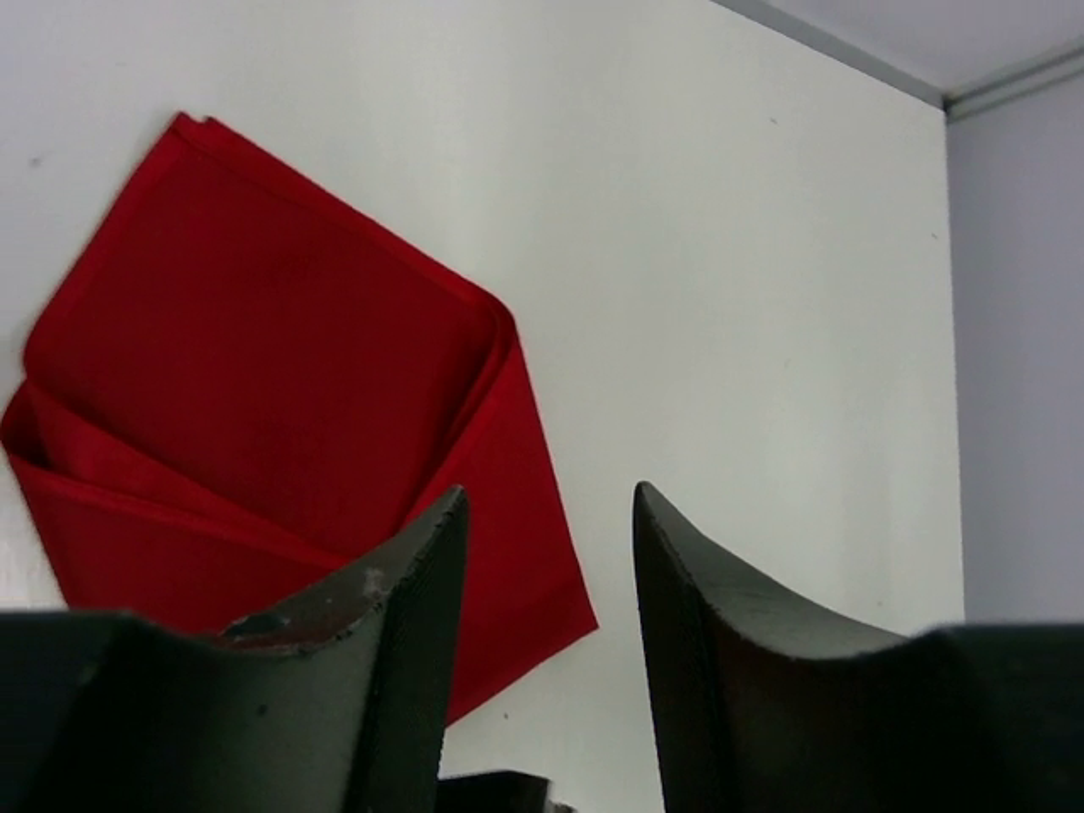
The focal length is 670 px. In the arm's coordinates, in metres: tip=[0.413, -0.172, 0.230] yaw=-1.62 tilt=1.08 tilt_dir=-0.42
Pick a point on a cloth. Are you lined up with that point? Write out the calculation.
Cloth: pixel (261, 381)
Going straight down, the gripper lands at: (306, 477)
Gap right in the picture ≈ -0.022 m
Gap up in the picture ≈ 0.047 m
Picture right, in the arm's axes = (cos(yaw), sin(yaw)) = (cos(-1.62), sin(-1.62)) = (-0.049, -0.999)
Picture up, in the arm's axes = (-sin(yaw), cos(yaw)) = (0.999, -0.049)
Move = gap right · picture right + gap up · picture up = -0.022 · (-0.049, -0.999) + 0.047 · (0.999, -0.049) = (0.048, 0.020) m
New position = tip + move = (0.413, -0.172) + (0.048, 0.020) = (0.461, -0.152) m
Distance to move = √(0.048² + 0.020²) = 0.052 m
Lined up (within 0.02 m)? 0.052 ≥ 0.02, so no
